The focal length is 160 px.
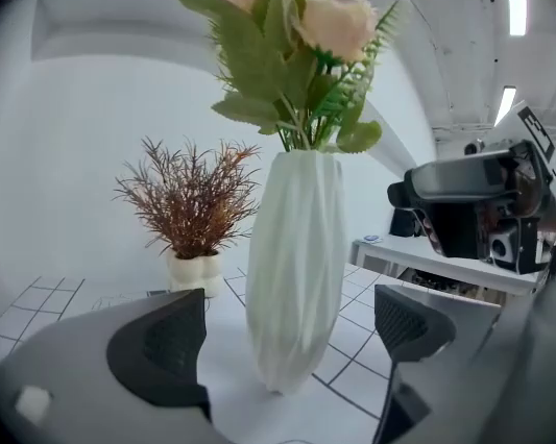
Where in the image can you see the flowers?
[299,45]

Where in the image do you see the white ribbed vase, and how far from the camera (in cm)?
[294, 264], 8.1 cm

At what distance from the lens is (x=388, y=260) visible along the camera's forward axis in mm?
746

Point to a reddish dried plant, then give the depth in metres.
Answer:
(190, 201), 0.219 metres

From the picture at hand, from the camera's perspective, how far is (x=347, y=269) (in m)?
0.434

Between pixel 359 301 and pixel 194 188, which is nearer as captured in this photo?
pixel 194 188

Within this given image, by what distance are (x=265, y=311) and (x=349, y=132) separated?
137 millimetres

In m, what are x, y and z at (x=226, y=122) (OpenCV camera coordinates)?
(-0.161, -0.299, 0.422)

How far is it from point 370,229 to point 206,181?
1113 millimetres

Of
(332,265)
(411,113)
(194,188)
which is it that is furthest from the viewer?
(411,113)

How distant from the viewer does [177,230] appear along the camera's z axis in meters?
0.221

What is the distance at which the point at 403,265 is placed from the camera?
0.677 m

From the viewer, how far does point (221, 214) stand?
23.4cm

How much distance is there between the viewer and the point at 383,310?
6.8 cm

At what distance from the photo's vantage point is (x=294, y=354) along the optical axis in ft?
0.298

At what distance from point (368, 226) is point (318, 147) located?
3.598ft

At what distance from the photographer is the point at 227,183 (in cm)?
23.2

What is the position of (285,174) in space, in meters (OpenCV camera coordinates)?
(0.004, -0.028, 0.089)

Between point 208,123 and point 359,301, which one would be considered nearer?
point 359,301

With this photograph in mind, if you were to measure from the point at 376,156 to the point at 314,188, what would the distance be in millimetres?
1199
